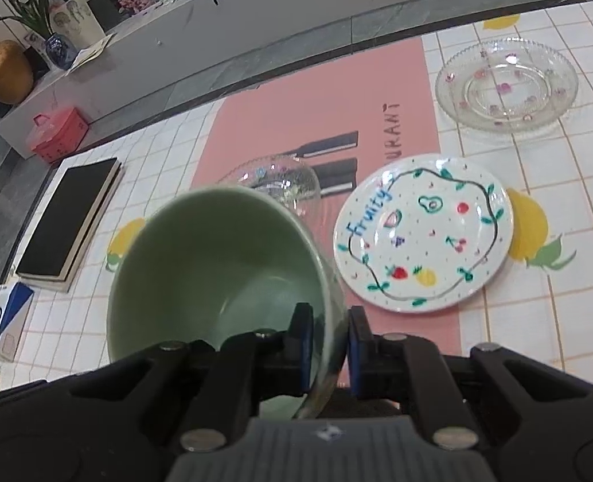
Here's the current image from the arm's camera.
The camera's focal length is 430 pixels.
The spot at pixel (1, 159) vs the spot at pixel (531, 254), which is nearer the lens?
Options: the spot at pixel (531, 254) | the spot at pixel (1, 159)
the spot at pixel (531, 254)
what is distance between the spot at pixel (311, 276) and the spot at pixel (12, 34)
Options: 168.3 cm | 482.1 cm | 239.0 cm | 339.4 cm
239.0 cm
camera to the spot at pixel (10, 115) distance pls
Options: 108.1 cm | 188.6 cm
188.6 cm
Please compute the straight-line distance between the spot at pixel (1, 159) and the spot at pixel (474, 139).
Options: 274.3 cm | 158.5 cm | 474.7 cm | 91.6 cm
274.3 cm
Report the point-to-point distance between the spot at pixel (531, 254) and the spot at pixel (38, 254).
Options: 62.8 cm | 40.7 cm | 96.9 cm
62.8 cm
